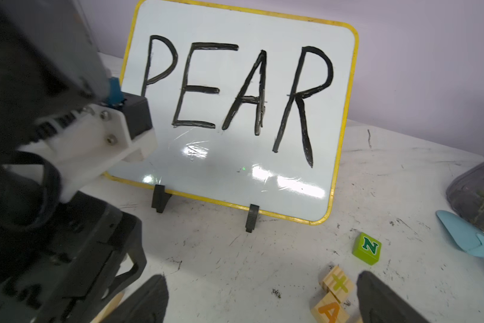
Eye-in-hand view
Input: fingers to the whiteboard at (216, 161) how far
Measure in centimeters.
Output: 22.0 cm.
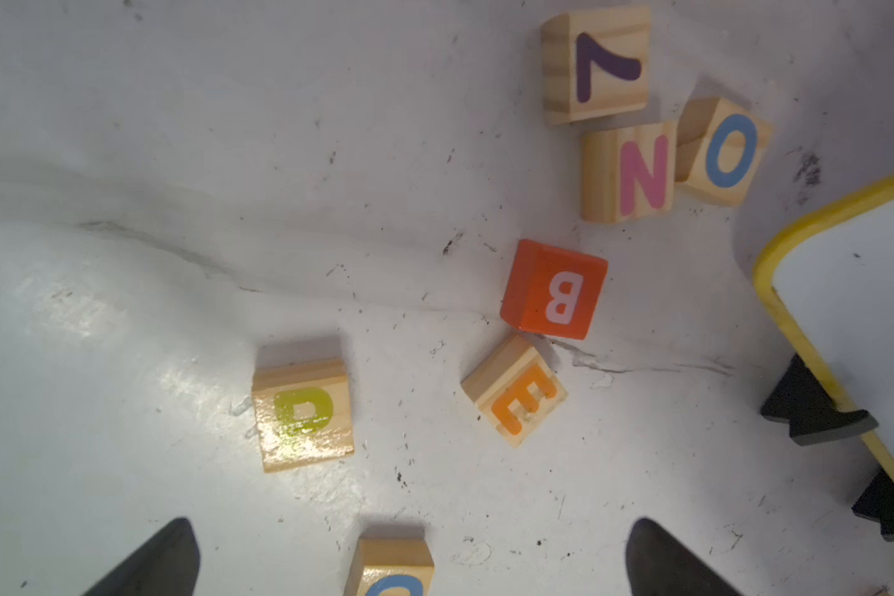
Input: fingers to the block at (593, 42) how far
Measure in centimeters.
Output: 14.1 cm.
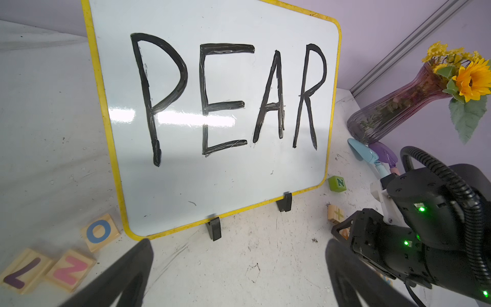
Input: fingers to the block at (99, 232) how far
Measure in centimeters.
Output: 20.7 cm.
